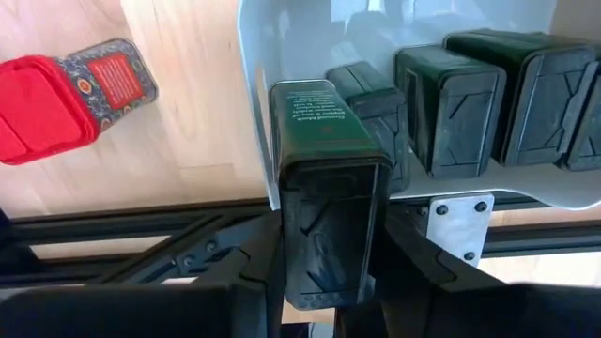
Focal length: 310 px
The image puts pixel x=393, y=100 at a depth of 15.2cm.
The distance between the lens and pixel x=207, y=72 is 22.0cm.
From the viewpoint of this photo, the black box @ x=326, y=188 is 8.0cm away.
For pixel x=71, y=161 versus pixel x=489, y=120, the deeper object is pixel x=71, y=161.
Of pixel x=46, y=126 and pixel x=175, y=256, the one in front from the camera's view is pixel x=46, y=126.
